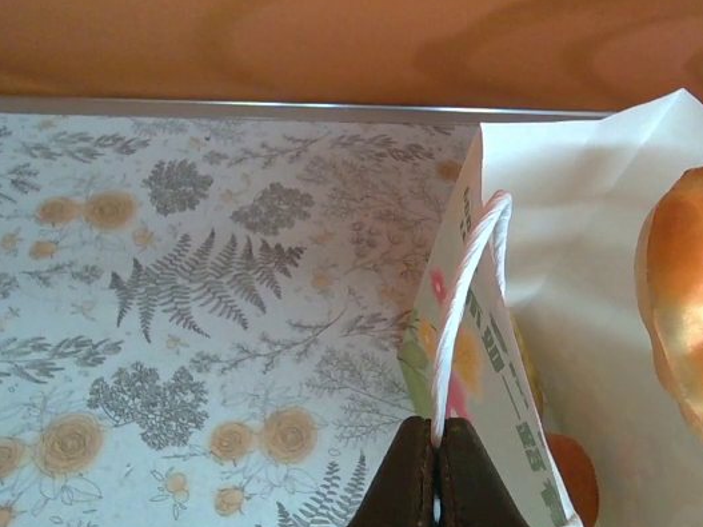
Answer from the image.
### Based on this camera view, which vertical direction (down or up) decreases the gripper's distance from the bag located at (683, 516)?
down

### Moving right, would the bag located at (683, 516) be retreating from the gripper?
Yes

